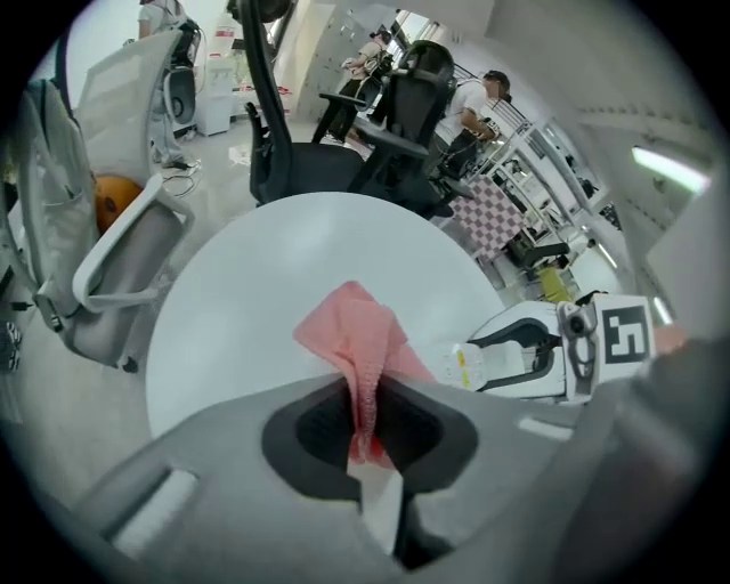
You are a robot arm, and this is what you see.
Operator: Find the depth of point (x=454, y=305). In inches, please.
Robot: 9.0
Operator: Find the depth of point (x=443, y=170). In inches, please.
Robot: 89.3
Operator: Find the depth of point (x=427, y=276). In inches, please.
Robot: 9.1
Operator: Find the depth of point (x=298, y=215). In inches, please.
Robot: 7.1
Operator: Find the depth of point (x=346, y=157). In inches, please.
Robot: 30.0
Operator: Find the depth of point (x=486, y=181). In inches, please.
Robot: 49.1
